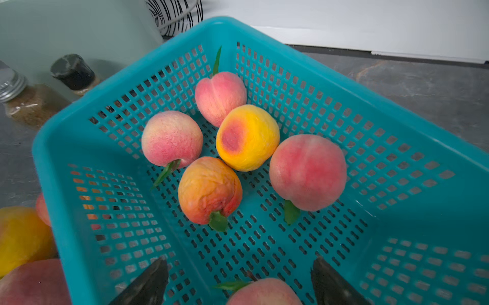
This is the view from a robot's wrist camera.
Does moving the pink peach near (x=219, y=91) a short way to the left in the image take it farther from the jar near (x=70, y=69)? no
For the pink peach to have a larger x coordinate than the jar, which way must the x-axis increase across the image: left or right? right
